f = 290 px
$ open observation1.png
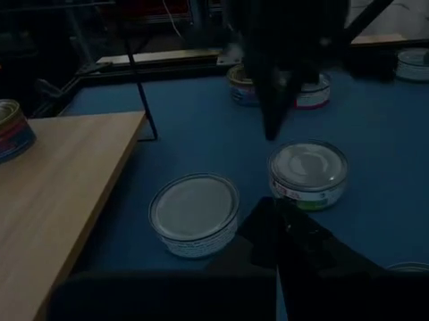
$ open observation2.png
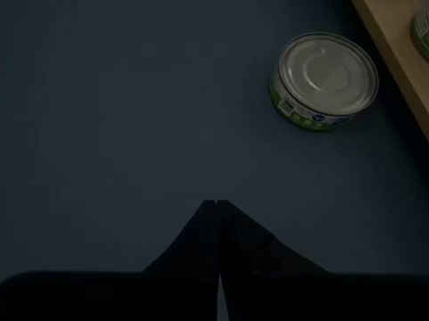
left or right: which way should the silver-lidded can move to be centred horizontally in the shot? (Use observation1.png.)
left
